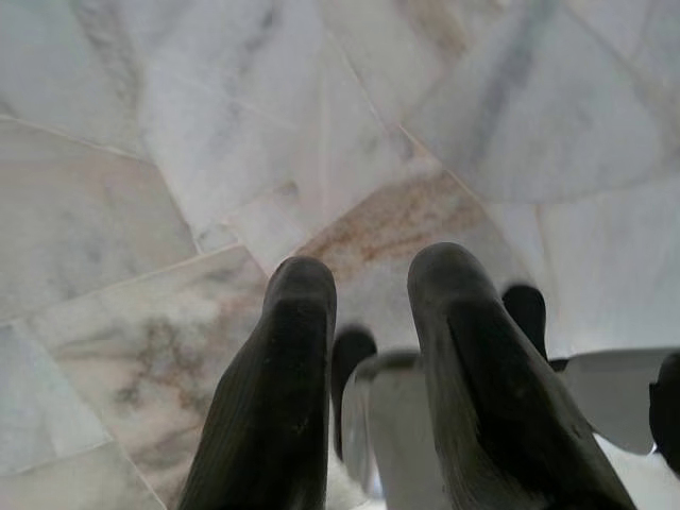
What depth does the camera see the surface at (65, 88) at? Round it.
I'd say 24 in.
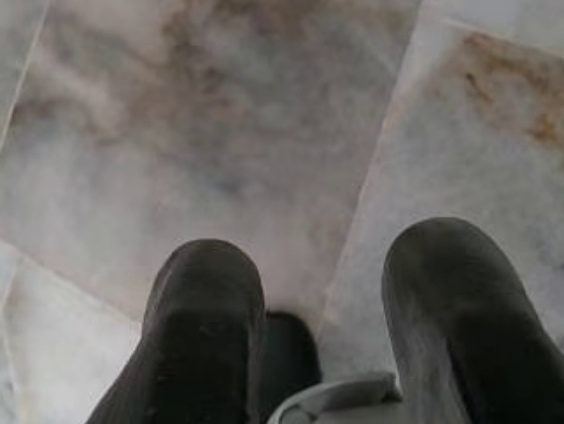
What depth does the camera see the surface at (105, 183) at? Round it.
I'd say 25 in.
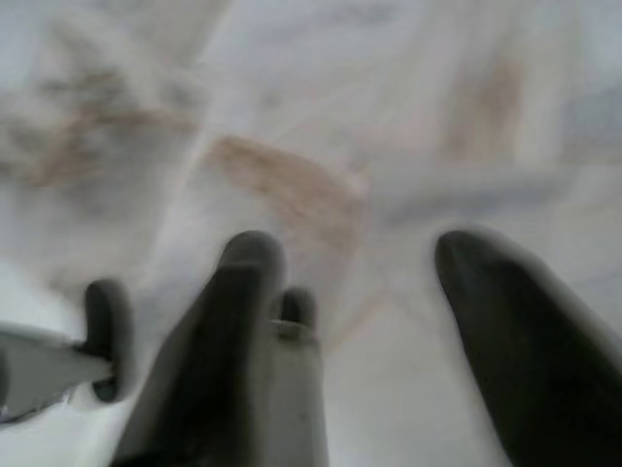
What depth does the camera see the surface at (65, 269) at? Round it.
I'd say 25 in.
